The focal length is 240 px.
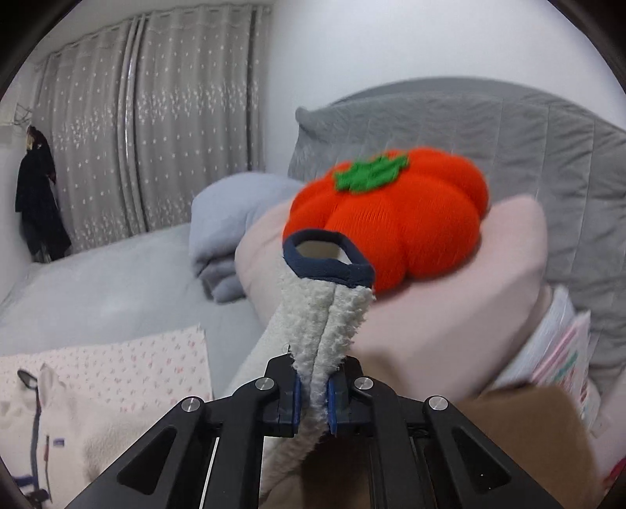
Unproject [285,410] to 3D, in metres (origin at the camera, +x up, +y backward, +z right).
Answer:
(-0.046, -0.072, -0.009)

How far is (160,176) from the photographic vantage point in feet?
5.488

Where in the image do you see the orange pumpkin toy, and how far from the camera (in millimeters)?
(391, 219), 274 millimeters

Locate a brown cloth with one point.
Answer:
(528, 439)

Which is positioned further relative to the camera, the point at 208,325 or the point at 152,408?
the point at 208,325

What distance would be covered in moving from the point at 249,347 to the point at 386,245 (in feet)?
1.115

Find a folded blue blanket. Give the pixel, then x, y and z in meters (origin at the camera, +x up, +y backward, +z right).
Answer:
(231, 235), at (0.099, -0.593, -0.211)

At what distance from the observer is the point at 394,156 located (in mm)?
361

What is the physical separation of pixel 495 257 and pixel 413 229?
0.109 meters

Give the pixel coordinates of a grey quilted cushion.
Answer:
(509, 157)

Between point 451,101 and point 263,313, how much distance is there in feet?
2.418

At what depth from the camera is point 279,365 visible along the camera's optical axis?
94 mm

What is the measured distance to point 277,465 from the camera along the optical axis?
0.313ft

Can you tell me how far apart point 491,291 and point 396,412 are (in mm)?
219

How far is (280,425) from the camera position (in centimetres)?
6.7

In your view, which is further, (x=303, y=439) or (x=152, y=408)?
(x=152, y=408)

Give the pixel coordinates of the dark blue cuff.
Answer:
[329,266]

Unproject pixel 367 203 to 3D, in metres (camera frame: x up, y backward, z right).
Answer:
(0.093, -0.304, 0.072)

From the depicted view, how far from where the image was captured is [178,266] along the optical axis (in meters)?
0.771

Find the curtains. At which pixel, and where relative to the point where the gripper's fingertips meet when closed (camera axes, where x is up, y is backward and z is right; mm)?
[157, 137], offset (1204, -1364, -1337)

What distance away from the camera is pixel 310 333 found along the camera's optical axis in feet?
0.308

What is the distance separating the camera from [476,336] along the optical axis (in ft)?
0.640

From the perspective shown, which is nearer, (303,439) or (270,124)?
(303,439)
